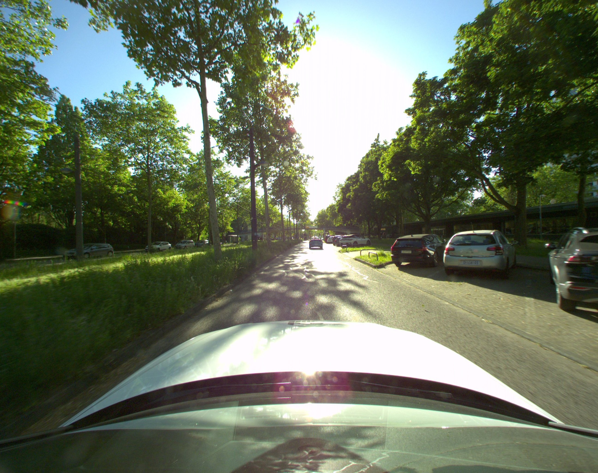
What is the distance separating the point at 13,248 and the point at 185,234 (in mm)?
31237

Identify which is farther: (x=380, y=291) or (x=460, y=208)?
(x=460, y=208)

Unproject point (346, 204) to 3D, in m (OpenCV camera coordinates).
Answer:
(7.79, -5.48, 40.52)

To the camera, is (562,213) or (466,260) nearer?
(466,260)

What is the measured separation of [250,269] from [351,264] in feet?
18.9

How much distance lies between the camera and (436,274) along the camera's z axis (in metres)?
8.18

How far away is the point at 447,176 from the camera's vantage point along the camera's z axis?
1871 centimetres

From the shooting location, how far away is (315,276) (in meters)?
8.49

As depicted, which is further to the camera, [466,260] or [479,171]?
[479,171]

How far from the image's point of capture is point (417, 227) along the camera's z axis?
5038 cm

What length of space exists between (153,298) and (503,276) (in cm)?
938

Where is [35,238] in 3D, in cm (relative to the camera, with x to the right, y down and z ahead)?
(-3114, 44, 2599)

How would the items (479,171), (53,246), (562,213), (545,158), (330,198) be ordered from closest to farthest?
1. (545,158)
2. (479,171)
3. (562,213)
4. (53,246)
5. (330,198)

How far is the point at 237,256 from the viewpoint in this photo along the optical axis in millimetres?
8613

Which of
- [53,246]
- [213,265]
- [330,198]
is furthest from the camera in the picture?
[330,198]

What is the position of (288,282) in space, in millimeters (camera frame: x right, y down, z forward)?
(-505, 1573, 7579)

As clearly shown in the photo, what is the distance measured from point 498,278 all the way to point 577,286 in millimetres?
3574

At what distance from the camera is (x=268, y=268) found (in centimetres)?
1086

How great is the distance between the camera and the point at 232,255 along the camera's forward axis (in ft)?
31.0

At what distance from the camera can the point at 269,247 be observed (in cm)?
2019

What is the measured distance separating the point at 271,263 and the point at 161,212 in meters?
29.2

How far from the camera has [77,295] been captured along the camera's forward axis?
13.3ft

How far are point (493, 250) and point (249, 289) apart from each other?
7.49 metres
